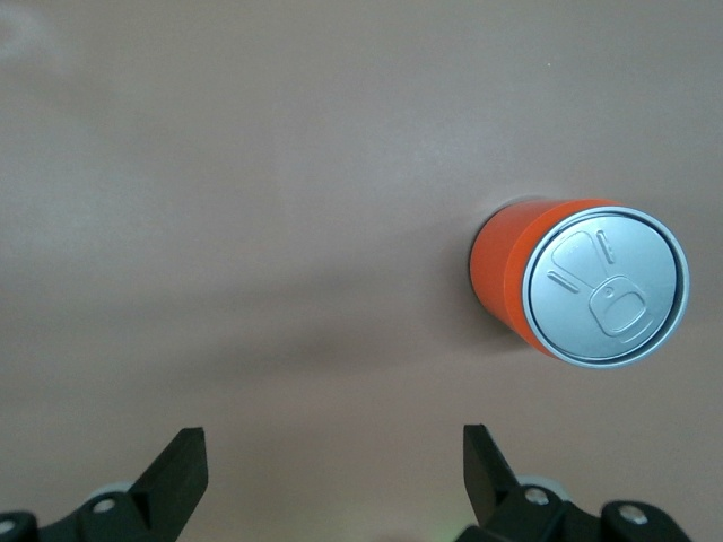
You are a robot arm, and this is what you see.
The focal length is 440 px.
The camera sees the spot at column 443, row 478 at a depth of 0.689 m.
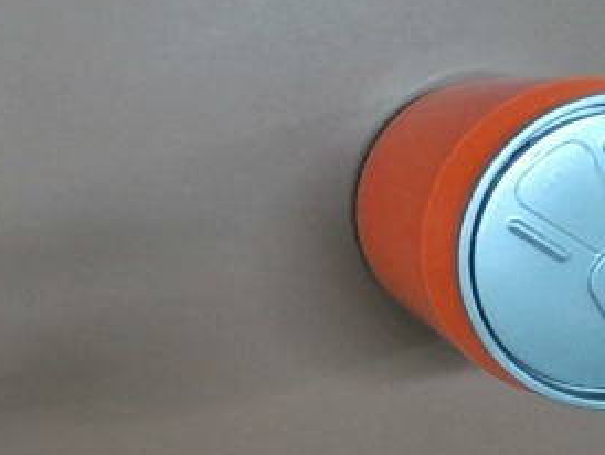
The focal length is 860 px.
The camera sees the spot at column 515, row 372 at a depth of 0.470 m.
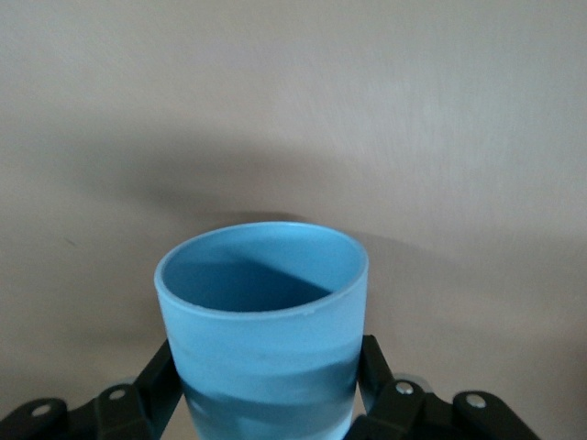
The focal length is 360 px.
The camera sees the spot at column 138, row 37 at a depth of 0.164 m.
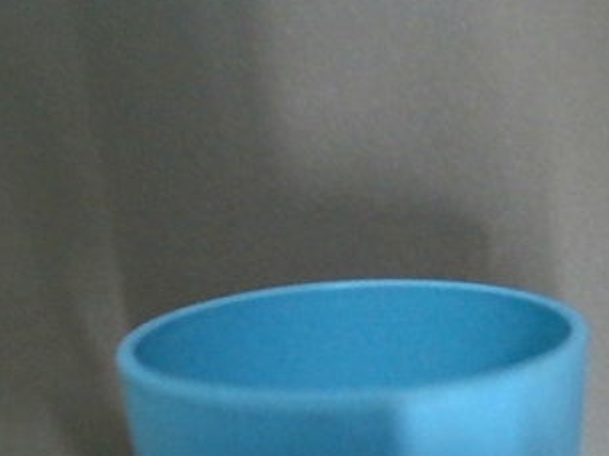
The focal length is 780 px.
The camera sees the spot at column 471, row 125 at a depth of 0.175 m.
